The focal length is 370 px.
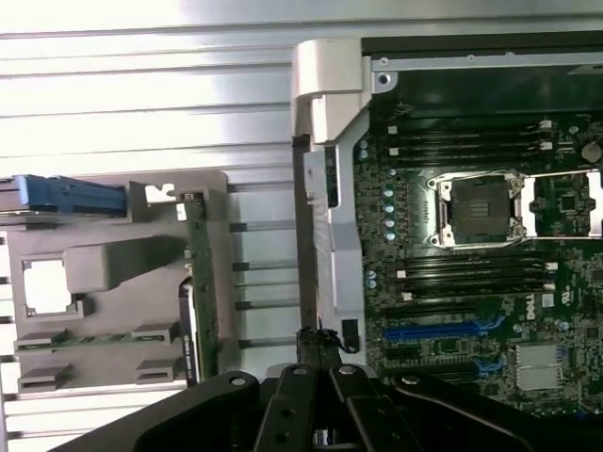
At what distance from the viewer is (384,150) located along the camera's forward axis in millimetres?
352

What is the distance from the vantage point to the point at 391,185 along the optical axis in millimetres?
358

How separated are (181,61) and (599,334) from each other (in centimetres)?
50.3

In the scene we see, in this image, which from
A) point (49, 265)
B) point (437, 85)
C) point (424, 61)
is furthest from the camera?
point (49, 265)

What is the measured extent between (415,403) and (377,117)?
0.964 ft

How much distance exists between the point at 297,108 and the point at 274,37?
179 millimetres

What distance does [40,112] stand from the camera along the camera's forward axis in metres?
0.367

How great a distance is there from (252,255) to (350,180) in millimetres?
182

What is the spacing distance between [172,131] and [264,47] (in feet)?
0.408

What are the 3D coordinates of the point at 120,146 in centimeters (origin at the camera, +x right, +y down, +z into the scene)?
(-18.1, -8.4, 37.0)

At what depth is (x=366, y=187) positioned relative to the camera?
358mm

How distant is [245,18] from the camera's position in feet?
1.208

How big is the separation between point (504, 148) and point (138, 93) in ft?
1.196

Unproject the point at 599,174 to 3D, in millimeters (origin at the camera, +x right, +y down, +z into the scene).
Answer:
(258, -48, 316)

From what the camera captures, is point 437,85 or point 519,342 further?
point 519,342

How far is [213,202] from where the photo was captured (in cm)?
34.6

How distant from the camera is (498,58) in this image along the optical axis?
0.210m

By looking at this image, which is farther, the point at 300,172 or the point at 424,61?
the point at 300,172

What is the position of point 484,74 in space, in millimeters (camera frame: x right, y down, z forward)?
(115, -97, 229)

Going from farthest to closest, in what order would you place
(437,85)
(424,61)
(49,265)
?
(49,265), (437,85), (424,61)

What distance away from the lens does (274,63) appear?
0.371m

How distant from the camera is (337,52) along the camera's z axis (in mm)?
206

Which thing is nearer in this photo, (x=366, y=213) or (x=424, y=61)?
(x=424, y=61)
